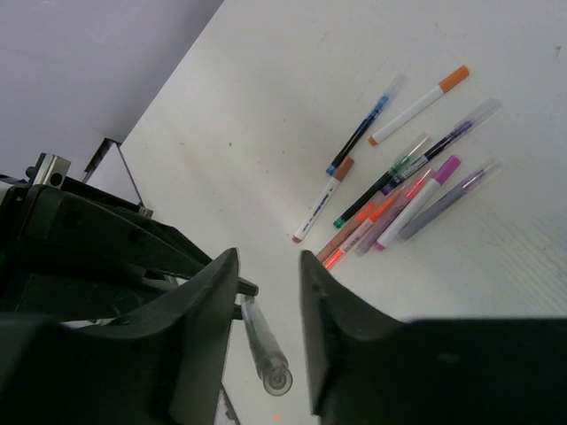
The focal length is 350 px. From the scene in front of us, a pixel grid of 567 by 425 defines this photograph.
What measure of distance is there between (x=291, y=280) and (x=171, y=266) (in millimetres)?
265

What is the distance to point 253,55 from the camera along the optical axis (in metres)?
0.553

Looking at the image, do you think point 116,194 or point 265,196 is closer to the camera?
point 265,196

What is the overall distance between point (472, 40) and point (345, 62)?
14.9 centimetres

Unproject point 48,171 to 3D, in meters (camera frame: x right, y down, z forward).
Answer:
(-0.109, -0.021, 0.158)

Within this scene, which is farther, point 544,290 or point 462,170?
point 462,170

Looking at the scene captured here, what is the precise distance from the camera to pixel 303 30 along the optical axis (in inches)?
19.83

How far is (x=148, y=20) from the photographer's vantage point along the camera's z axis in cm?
62.8

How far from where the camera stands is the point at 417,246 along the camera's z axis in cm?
35.9

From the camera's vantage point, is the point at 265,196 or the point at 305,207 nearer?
the point at 305,207

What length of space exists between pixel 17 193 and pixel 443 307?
343mm

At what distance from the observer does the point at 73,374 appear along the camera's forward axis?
0.123ft

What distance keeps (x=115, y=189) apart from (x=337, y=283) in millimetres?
706

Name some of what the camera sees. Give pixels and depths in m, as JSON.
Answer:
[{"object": "stationery", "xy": [399, 186], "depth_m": 0.380}]

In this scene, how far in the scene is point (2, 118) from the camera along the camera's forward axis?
620 mm

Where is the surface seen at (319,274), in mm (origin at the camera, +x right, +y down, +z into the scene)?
(12, 18, 113)

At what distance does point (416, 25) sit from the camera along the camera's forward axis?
1.328 ft

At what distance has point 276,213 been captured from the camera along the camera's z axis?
46.8cm
